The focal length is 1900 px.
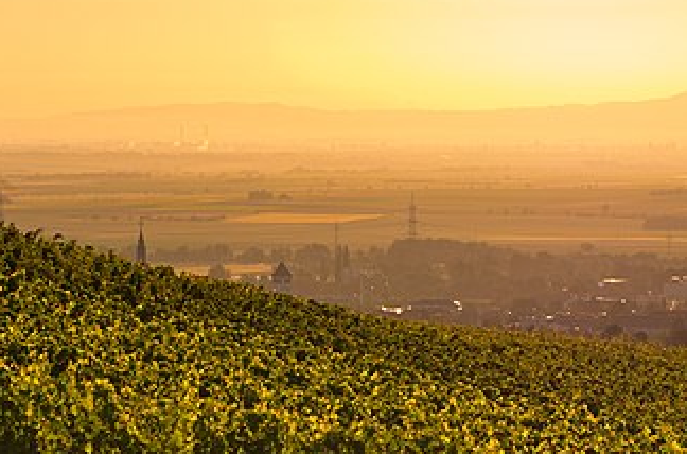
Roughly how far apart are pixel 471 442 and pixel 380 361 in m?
11.5

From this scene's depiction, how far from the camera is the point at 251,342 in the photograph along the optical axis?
28.2 metres

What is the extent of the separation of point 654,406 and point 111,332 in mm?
9264

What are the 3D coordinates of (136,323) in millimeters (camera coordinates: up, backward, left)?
(-1409, -27752, 3020)

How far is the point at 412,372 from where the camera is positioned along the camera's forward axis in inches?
1122

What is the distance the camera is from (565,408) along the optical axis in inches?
1069

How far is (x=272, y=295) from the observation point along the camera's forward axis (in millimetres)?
39631

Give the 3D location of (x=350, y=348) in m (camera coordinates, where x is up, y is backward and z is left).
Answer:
(-2.01, -31.30, -0.12)

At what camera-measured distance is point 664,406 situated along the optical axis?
3016 cm

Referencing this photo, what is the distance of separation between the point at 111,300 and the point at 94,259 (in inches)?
240

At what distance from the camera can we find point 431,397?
78.6 feet

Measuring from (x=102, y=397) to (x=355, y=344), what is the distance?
15.1 m

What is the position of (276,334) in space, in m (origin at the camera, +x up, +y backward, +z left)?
(-1.75, -31.04, 1.09)

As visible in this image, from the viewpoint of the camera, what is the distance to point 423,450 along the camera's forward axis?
16.2 m

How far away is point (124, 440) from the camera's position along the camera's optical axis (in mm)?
15905

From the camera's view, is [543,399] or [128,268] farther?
[128,268]

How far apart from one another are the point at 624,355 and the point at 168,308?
1259cm

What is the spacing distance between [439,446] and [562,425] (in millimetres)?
7104

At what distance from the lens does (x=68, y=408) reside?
54.7ft
